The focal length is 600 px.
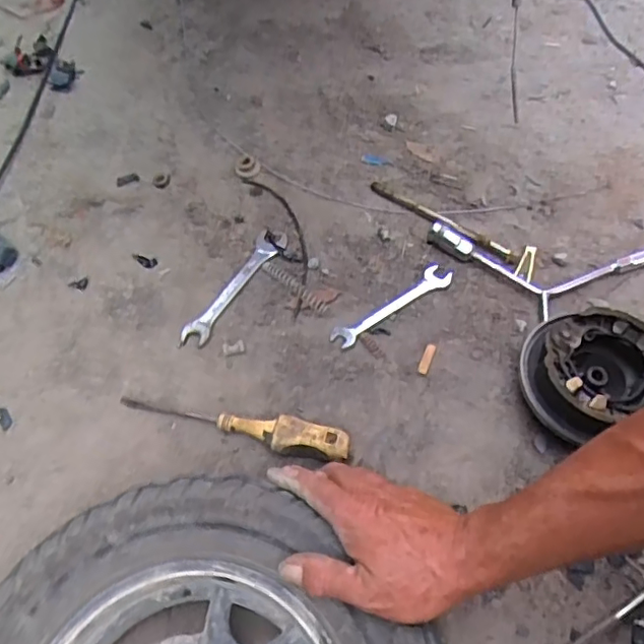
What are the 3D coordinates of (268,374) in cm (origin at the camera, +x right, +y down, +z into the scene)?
(-5.2, 5.0, 58.2)

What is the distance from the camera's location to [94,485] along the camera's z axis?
0.538 metres

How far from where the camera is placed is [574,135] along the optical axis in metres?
0.745

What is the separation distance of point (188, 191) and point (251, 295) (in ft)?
0.570

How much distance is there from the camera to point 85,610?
41.3cm

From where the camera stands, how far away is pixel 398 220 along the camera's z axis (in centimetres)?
67.6

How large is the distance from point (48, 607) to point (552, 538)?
0.332 meters

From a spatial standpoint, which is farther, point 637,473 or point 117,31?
point 117,31

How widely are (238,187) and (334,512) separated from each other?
42.8cm

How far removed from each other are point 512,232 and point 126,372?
0.437m

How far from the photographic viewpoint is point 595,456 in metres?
0.343

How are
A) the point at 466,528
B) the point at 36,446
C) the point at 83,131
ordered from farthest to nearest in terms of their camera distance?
the point at 83,131, the point at 36,446, the point at 466,528

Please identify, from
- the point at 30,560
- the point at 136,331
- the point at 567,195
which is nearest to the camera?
the point at 30,560

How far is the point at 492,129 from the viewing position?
0.749 meters

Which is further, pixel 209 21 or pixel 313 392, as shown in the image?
pixel 209 21

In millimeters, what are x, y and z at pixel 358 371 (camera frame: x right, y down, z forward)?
(34, 47, 575)

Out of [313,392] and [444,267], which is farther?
[444,267]

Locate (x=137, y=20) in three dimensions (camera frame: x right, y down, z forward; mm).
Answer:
(-285, -466, 933)

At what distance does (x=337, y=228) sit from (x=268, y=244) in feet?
0.263

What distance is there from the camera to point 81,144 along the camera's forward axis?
76.9 centimetres

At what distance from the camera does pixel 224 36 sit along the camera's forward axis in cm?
87.6

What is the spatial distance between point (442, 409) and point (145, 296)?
1.083 feet

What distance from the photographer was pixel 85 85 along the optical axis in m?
0.833
